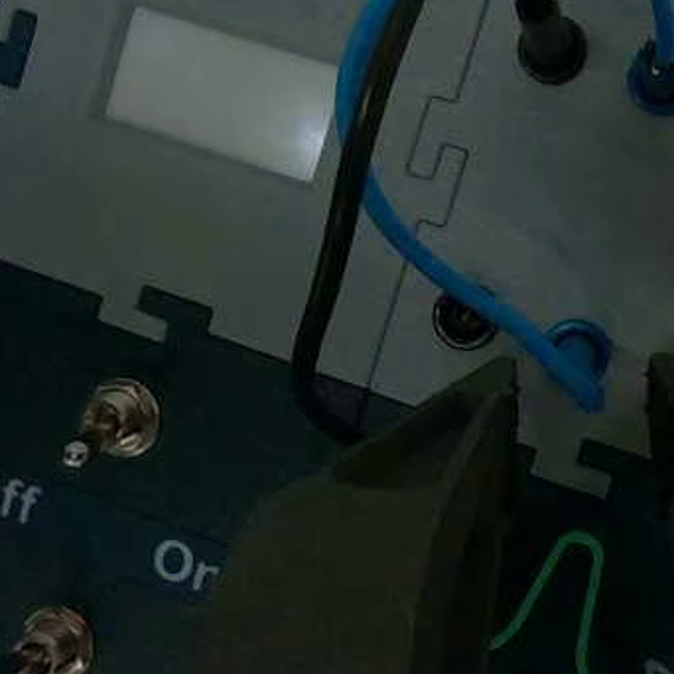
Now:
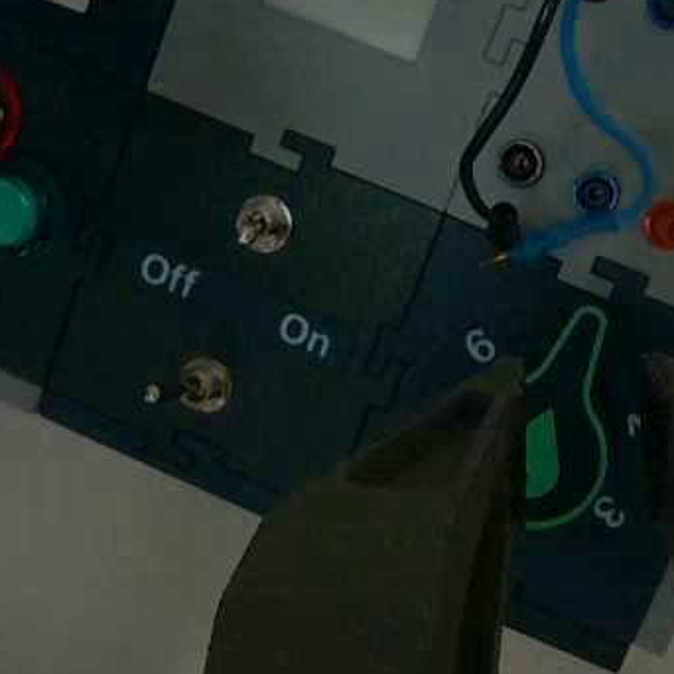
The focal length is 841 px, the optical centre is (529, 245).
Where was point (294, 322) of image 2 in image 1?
[173, 551]
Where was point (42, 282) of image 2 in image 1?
out of view
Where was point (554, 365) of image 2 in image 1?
[532, 620]
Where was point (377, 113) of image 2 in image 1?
[265, 257]
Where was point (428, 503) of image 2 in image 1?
on the gripper
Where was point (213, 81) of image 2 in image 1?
[42, 227]
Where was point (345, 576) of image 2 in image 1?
on the gripper
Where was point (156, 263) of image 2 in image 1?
out of view
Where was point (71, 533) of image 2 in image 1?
out of view
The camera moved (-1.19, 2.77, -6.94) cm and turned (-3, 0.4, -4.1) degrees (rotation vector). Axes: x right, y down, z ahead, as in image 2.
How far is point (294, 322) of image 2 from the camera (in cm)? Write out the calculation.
Match in image 1: (173, 551)
Lens distortion: small
Without the rotation = (173, 551) rotated by (3, -0.4, 4.1) degrees = (153, 477)
Disparity in y = 477 - 322 = 155 px
Pixels from centre = 477 - 245 = 232 px
Depth = (focal length * move down - pixels from centre * move ahead) / disparity = (841 * 2.77 - 232 * (-6.94)) / 155 = (2329.57 - (-1610.08)) / 155 = 3939.65 / 155 = 25.4 cm
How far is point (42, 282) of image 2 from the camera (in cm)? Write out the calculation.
Match in image 1: out of view, so can't triangulate
Depth by eye ~ 25.8 cm
